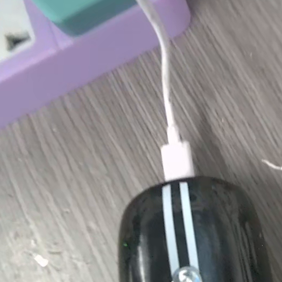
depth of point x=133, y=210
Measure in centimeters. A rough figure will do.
13 cm

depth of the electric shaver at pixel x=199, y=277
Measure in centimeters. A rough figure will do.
12 cm

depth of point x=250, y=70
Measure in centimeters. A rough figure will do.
16 cm

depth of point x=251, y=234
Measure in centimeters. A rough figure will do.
12 cm

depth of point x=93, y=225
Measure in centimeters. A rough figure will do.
17 cm

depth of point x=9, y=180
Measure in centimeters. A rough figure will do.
19 cm

